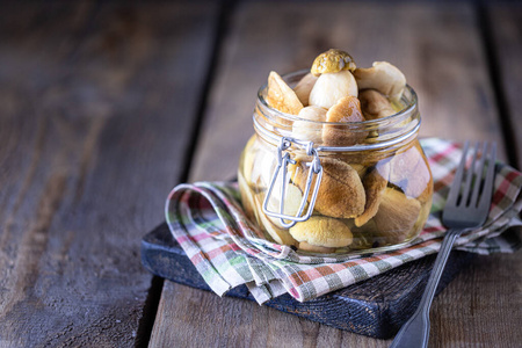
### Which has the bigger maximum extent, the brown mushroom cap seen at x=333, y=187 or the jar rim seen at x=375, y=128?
In actual size, the bigger of the jar rim seen at x=375, y=128 and the brown mushroom cap seen at x=333, y=187 is the jar rim.

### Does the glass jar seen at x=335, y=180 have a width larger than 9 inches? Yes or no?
no

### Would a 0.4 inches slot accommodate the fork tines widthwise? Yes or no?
no

